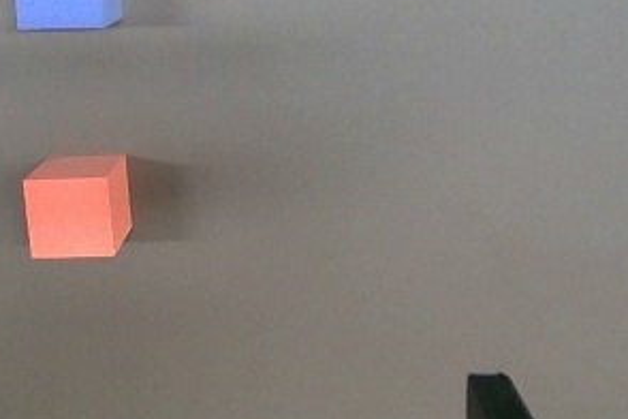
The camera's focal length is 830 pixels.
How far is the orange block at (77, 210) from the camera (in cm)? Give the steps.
Actual span ≈ 7.6 cm
Opposite edges: (77, 157), (77, 257)
Span in the image = 257 - 157 = 100 px
Distance from the camera = focal length * actual span / span in the image = 830 * 7.6 / 100 = 63.1 cm
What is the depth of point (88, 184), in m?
0.592
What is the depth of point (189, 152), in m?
0.646
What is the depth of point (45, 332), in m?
0.684
